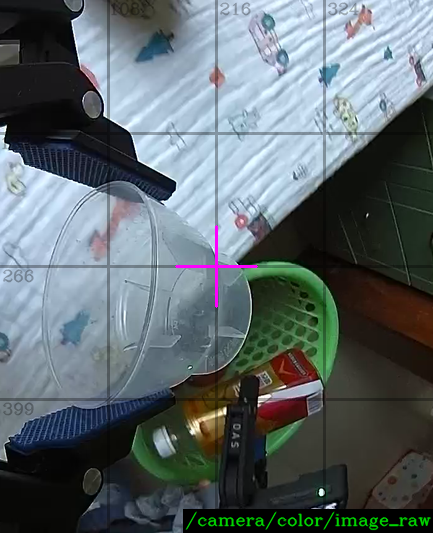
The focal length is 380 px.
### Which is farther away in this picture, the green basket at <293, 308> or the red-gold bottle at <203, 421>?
green basket

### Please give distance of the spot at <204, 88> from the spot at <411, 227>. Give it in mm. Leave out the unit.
782

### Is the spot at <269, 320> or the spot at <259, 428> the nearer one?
spot at <259, 428>

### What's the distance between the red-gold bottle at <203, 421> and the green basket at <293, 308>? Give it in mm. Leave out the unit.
194

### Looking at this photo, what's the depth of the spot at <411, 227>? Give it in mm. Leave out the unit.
853

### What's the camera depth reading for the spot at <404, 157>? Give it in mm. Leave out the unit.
709

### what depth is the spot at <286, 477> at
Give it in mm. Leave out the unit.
2015

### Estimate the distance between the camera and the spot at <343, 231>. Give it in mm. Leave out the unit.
1123

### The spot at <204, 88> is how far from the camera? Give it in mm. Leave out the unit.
243

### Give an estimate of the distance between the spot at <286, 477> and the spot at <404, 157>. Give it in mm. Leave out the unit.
1990

